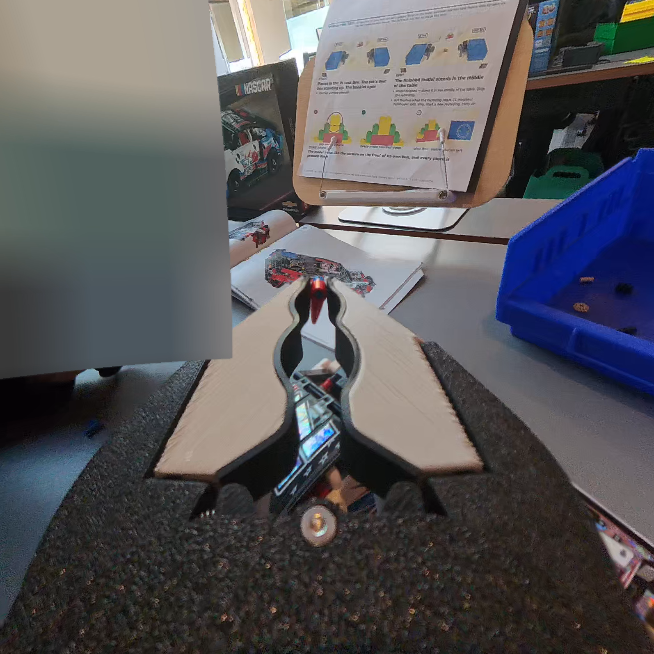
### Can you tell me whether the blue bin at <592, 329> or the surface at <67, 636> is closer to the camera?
The surface at <67, 636>.

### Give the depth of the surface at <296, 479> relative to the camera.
0.187 m.

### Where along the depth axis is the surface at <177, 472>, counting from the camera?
0.064 m.

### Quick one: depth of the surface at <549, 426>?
0.259 m.

